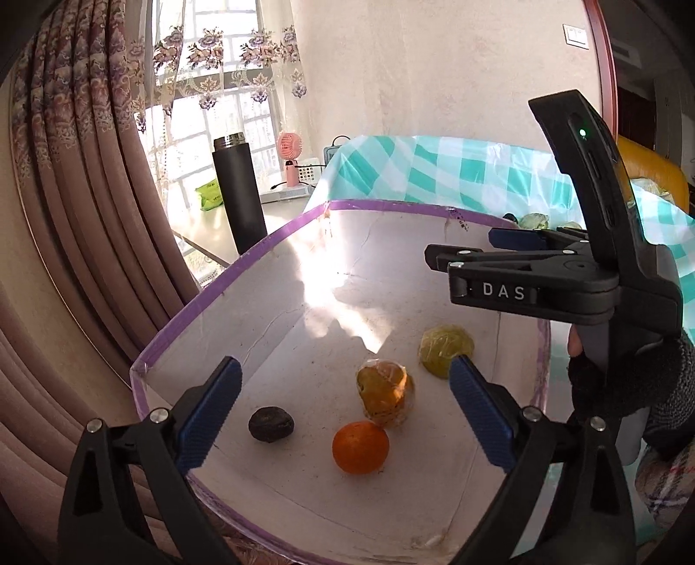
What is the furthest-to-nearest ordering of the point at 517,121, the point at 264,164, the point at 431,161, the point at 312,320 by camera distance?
the point at 264,164, the point at 517,121, the point at 431,161, the point at 312,320

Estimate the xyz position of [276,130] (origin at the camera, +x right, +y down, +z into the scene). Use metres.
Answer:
(-0.351, -0.776, 1.139)

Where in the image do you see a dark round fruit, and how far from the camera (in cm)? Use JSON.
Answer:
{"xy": [272, 424], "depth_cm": 20.3}

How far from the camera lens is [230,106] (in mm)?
806

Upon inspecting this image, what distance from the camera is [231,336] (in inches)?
9.68

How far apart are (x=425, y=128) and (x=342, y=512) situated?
1190mm

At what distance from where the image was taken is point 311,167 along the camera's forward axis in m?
0.812

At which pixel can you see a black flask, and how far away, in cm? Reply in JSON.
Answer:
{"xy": [239, 195], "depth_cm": 40.0}

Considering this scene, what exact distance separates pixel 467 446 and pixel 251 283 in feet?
0.848

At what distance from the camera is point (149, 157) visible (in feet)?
1.931

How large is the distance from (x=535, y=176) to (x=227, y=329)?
638 millimetres

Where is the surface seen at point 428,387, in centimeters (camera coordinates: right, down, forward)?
(7.9, 9.8, 24.0)

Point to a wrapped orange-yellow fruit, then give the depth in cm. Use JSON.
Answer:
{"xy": [386, 393], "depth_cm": 18.0}

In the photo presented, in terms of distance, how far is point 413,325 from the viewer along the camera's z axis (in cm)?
30.6

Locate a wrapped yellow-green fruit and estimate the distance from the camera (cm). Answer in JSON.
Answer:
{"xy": [445, 350], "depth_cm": 24.1}

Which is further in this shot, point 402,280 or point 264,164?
point 264,164

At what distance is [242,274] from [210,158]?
108.8cm

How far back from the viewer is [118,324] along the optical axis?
1.671 ft

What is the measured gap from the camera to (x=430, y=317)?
12.27 inches

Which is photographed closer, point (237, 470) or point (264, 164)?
point (237, 470)

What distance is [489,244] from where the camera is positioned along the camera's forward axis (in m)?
0.274

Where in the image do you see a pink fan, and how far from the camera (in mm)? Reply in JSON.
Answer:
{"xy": [288, 152], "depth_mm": 736}
